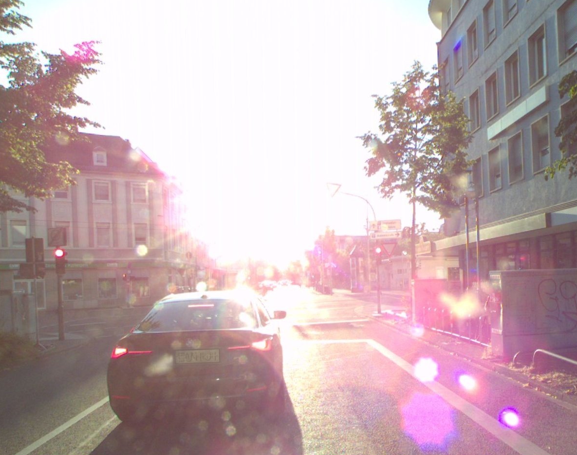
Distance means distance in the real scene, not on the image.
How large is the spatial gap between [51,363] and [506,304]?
978cm

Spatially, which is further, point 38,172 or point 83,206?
point 83,206

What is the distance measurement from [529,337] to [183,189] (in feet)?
170

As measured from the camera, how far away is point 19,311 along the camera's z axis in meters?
13.3

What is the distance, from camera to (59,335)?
18.4 metres

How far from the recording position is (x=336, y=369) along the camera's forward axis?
804cm

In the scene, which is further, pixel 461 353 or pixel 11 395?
pixel 461 353

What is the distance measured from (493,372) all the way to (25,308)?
12087 millimetres

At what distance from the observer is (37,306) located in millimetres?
13267

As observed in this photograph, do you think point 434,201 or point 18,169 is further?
point 434,201

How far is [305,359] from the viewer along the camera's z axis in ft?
30.1

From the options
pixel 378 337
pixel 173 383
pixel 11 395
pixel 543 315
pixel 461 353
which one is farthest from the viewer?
pixel 378 337

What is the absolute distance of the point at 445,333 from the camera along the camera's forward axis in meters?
12.1

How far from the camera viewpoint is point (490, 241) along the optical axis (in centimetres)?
1762

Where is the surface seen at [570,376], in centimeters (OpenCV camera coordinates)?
(401, 207, 605)

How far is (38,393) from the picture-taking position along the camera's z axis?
25.2 ft

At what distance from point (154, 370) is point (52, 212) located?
129ft

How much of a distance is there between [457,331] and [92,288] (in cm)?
3505

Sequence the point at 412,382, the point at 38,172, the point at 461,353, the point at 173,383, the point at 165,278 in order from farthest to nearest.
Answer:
the point at 165,278 → the point at 38,172 → the point at 461,353 → the point at 412,382 → the point at 173,383

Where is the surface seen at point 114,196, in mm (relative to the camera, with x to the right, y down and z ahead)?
(-14153, -2317, 42283)

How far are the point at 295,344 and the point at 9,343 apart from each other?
644 centimetres

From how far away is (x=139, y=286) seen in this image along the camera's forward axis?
4216cm

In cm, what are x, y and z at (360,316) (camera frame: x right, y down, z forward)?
(332, 396, 2069)
